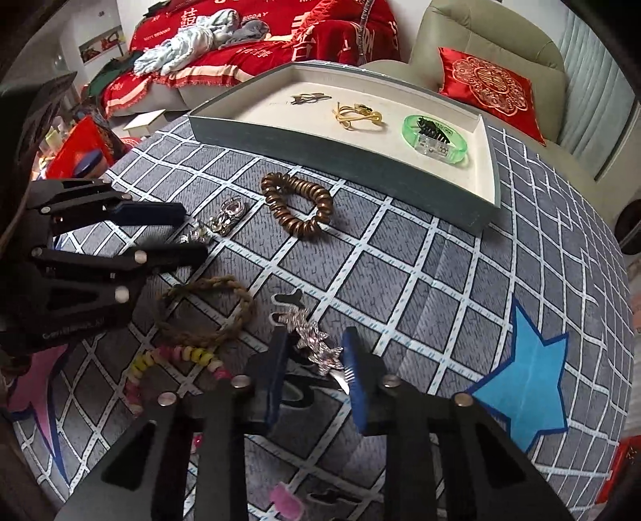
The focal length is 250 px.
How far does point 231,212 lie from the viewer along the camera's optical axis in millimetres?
166

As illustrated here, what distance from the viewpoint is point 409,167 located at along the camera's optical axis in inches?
5.73

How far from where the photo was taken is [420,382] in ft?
0.379

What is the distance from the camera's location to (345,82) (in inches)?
10.76

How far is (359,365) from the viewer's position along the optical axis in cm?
9.1

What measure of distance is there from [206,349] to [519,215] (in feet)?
0.945

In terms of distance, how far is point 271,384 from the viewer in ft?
0.258

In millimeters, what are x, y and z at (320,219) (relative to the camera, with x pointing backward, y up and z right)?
(-147, 33, 4)

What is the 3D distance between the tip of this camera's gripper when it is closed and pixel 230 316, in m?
0.050

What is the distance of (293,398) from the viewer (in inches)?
4.49

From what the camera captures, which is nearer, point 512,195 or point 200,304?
point 200,304

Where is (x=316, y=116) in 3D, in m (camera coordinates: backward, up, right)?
(-0.231, 0.173, 0.003)

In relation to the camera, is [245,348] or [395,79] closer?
[245,348]

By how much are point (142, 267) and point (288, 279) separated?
0.083m

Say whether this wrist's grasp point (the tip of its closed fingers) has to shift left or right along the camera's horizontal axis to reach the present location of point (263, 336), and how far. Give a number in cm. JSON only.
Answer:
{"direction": "left", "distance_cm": 2.8}

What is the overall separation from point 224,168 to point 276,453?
0.703ft

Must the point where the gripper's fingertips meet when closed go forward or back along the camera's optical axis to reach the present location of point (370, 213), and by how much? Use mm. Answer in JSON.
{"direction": "forward", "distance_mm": 40}

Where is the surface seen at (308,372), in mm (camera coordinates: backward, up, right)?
(-120, -51, -3)

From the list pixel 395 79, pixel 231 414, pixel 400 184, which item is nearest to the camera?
pixel 231 414

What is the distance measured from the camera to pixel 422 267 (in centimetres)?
14.9

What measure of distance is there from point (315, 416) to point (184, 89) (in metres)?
1.522

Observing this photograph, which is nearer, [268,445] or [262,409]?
[262,409]

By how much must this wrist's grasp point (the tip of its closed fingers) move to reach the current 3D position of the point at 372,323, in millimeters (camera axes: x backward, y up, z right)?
(-4, 9, 31)

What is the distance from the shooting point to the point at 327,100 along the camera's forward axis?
254mm

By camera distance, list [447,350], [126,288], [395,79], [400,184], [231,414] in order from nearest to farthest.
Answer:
[231,414]
[126,288]
[447,350]
[400,184]
[395,79]

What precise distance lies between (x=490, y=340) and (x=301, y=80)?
1.320ft

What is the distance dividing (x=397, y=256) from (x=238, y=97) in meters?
0.263
